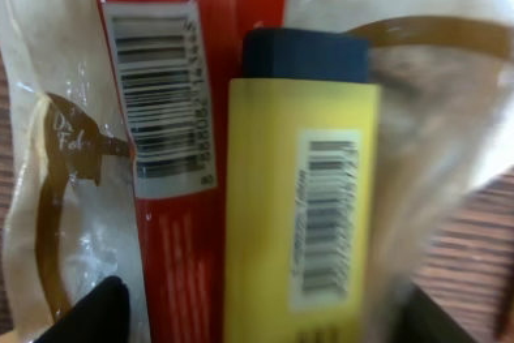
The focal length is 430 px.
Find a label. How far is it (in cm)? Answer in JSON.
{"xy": [154, 30], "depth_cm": 7.1}
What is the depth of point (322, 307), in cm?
7.4
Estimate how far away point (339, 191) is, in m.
0.07
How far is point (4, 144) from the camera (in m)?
0.11
